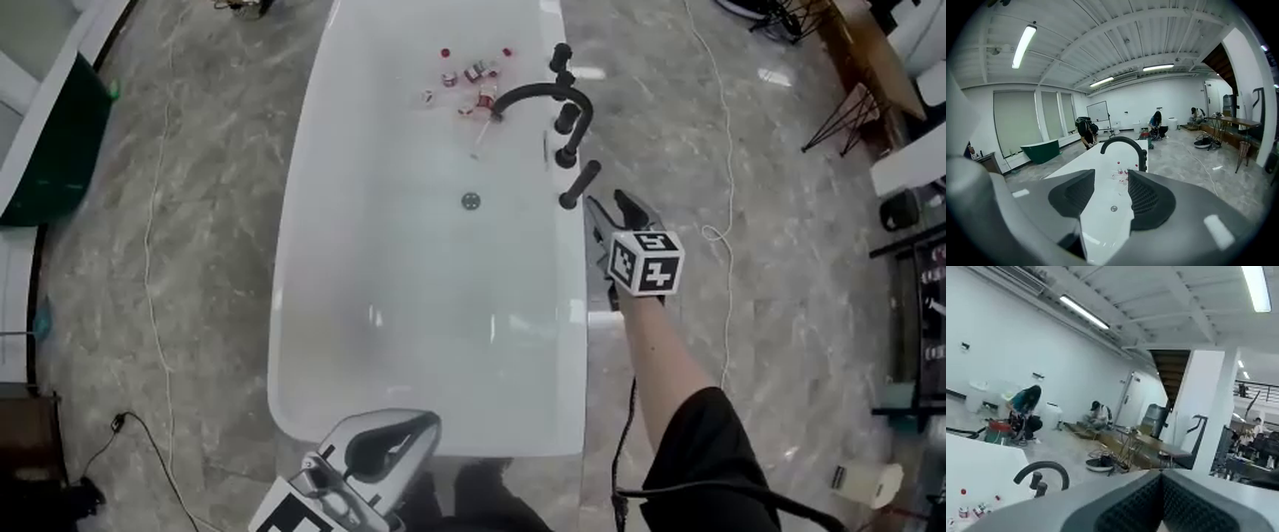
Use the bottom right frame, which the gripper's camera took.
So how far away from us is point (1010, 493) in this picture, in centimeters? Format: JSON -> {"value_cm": 107.4}
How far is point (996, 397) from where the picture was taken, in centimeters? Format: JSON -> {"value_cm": 413.7}
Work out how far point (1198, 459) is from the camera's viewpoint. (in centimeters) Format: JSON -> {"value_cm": 273.0}
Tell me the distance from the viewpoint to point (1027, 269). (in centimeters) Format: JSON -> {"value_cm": 321.2}
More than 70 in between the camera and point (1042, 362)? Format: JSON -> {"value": true}
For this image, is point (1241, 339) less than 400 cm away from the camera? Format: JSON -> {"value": true}
